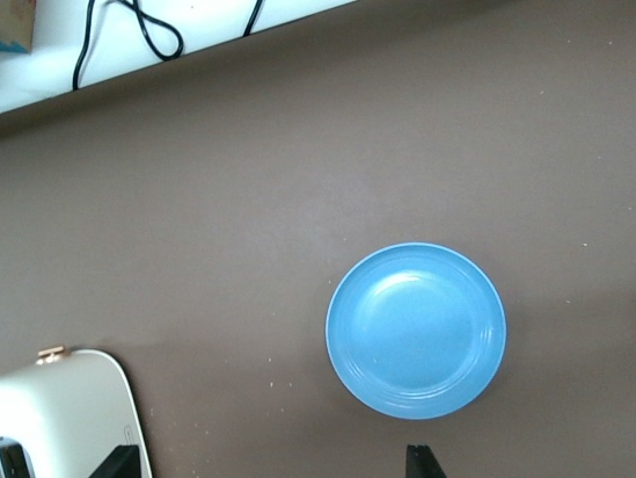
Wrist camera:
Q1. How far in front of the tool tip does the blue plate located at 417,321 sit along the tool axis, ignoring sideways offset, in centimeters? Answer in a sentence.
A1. Moving straight along its axis, the tool tip reaches the level of the blue plate located at 417,321 after 35.4 cm.

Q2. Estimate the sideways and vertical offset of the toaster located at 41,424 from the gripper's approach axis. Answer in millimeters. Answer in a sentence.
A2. The sideways and vertical offset from the gripper's axis to the toaster located at 41,424 is 235 mm to the left and 90 mm down.

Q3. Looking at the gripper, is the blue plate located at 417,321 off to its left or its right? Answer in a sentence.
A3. The blue plate located at 417,321 is positioned to the gripper's right.

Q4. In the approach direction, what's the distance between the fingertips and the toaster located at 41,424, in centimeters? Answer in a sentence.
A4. The toaster located at 41,424 lies ahead of the gripper tips, along the gripper axis, by 24.3 cm.

